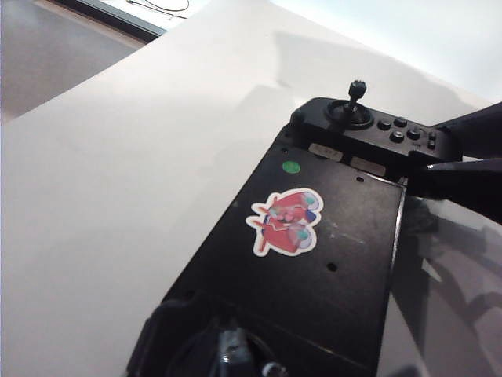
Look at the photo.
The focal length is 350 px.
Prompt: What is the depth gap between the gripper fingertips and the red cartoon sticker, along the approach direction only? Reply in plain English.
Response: The forward distance from the fingertips along the tool axis to the red cartoon sticker is 7.9 centimetres.

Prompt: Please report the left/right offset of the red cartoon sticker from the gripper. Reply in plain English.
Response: The lateral offset of the red cartoon sticker from the gripper fingertips is 2.4 centimetres to the right.

